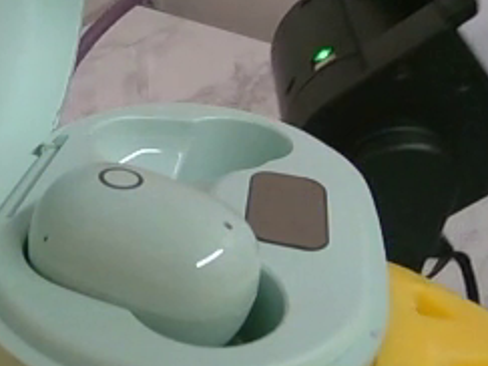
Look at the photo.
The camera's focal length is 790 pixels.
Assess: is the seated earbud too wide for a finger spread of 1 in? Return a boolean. False
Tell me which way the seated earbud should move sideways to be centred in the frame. Right
